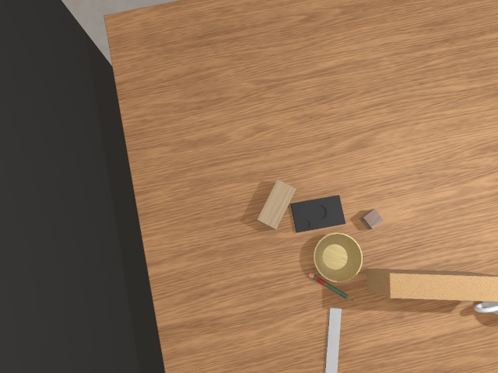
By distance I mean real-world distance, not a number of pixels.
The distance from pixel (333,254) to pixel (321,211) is 10.6 cm.
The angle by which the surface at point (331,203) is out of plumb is 90 deg.
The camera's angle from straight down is 9 deg.
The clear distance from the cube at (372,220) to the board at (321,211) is 3.7 cm.
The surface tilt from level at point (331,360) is 0 deg.
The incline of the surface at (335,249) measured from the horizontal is 0 deg.
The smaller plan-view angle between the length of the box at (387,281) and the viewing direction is 88 deg.
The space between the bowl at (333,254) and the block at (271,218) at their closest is 10.0 cm.
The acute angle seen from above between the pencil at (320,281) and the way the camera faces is 59 deg.
